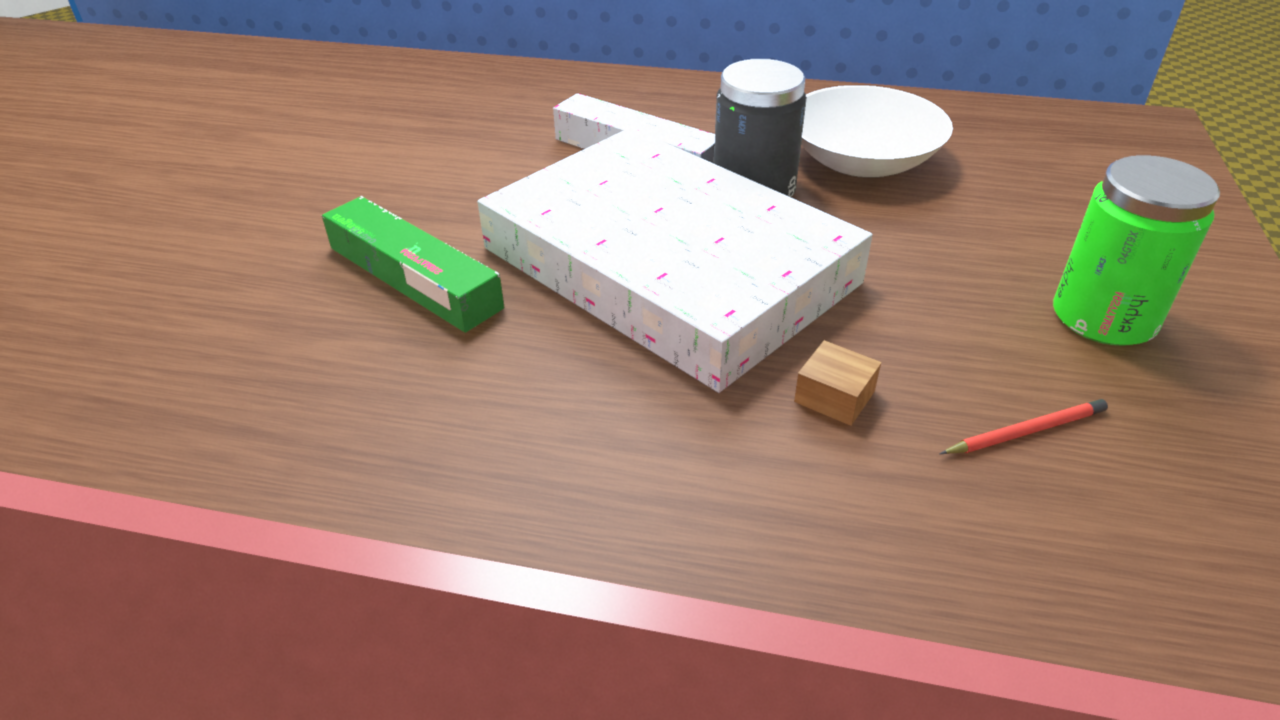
Operator: What is the distance between the block near x=837, y=382 and the jar near x=1135, y=248, measured point to point? Report lengths in inches.
Robot: Straight line: 9.4 inches.
Operator: Camera-to-box near x=676, y=252 range? Report lengths in inches.
Robot: Looks like 28.0 inches.
Operator: Out of the spot at x=913, y=123 and the block near x=837, y=382, which one is the farther away?
Robot: The spot at x=913, y=123, by depth.
Operator: Depth of the bowl near x=872, y=130 minus depth of the jar near x=1135, y=248? Report lengths in inches.
Robot: My estimate is 12.8 inches.
Operator: The spot at x=162, y=514 closer than the spot at x=970, y=536?
Robot: Yes
Operator: Does the camera see the spot at x=1266, y=325 from a shorter distance than the spot at x=687, y=488?
Robot: No
